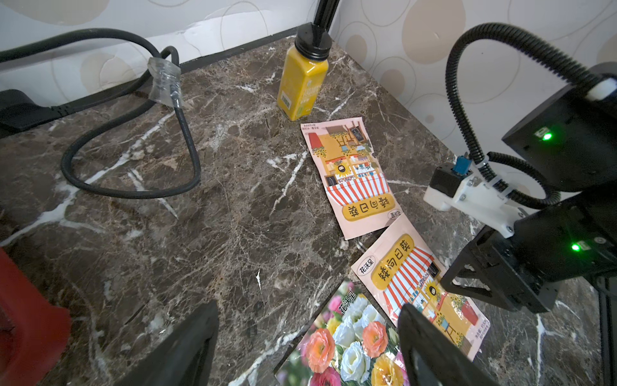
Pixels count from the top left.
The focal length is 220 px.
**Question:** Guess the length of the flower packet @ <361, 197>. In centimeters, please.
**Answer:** 17.3

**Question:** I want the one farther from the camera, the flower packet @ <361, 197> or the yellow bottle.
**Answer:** flower packet

